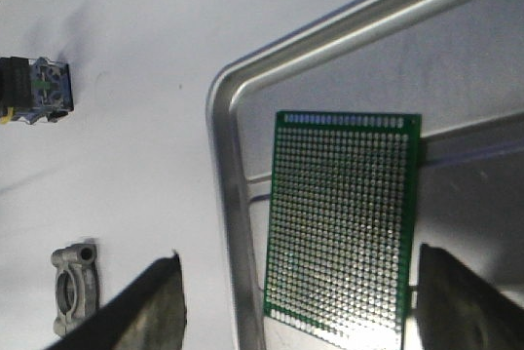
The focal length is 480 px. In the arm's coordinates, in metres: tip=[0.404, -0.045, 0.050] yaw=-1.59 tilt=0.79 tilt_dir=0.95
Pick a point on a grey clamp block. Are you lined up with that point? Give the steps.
Grey clamp block: at (75, 276)
Going straight down, the gripper lands at: (392, 263)
Gap right in the picture: about -0.205 m
Gap up in the picture: about -0.025 m
Picture right, in the arm's axes = (cos(yaw), sin(yaw)) = (cos(-1.59), sin(-1.59)) = (-0.019, -1.000)
Picture up, in the arm's axes = (-sin(yaw), cos(yaw)) = (1.000, -0.019)
Move = gap right * picture right + gap up * picture up = -0.205 * (-0.019, -1.000) + (-0.025) * (1.000, -0.019) = (-0.021, 0.205) m
New position = tip + move = (0.404, -0.045) + (-0.021, 0.205) = (0.383, 0.160) m
Distance to move = sqrt((-0.021)^2 + 0.205^2) = 0.206 m
Lined up (within 0.02 m)? 0.206 >= 0.02, so no
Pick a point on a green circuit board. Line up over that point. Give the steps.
Green circuit board: at (344, 171)
Going straight down, the gripper lands at: (392, 263)
Gap right in the picture: about -0.017 m
Gap up in the picture: about 0.029 m
Picture right, in the arm's axes = (cos(yaw), sin(yaw)) = (cos(-1.59), sin(-1.59)) = (-0.019, -1.000)
Picture up, in the arm's axes = (-sin(yaw), cos(yaw)) = (1.000, -0.019)
Move = gap right * picture right + gap up * picture up = -0.017 * (-0.019, -1.000) + 0.029 * (1.000, -0.019) = (0.029, 0.016) m
New position = tip + move = (0.404, -0.045) + (0.029, 0.016) = (0.433, -0.029) m
Distance to move = sqrt(0.029^2 + 0.016^2) = 0.033 m
Lined up already (within 0.02 m)? 0.033 >= 0.02, so no
